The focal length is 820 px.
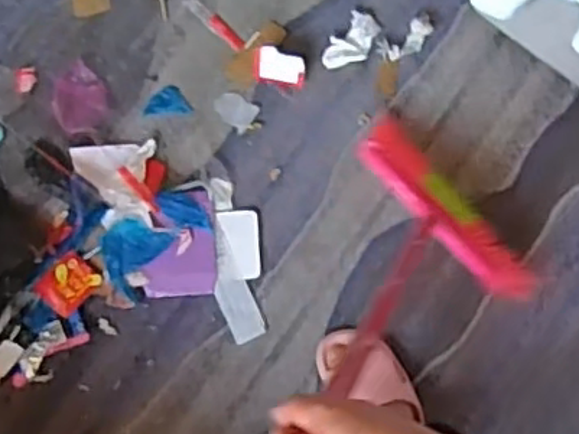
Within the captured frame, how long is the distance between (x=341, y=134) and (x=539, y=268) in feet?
1.166

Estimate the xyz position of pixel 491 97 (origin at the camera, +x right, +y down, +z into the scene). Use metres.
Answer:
(0.303, -0.180, 1.204)

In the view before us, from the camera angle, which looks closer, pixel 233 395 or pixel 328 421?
pixel 328 421

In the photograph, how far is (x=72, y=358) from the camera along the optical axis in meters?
1.161

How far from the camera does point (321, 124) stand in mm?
1194

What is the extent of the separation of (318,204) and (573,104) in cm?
41.1

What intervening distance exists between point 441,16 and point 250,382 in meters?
0.608

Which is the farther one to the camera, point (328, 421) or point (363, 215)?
point (363, 215)

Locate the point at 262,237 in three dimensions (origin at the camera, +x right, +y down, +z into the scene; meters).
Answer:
(-0.038, 0.029, 1.184)

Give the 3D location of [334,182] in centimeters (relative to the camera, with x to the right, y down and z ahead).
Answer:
(6.6, -5.1, 119.4)

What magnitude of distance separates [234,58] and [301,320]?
39.6 cm

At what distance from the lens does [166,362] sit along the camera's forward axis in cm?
117.5

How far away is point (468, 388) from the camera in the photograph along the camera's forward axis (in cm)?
117.2

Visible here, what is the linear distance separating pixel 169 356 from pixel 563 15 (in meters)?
0.742

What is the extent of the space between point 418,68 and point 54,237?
0.578 metres

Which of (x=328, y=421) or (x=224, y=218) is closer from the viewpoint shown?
(x=328, y=421)

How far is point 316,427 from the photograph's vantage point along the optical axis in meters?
0.471

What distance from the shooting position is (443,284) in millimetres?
1152

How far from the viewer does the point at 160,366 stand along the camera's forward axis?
3.863 ft

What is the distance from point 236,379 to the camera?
3.865 feet

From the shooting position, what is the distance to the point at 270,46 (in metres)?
1.184
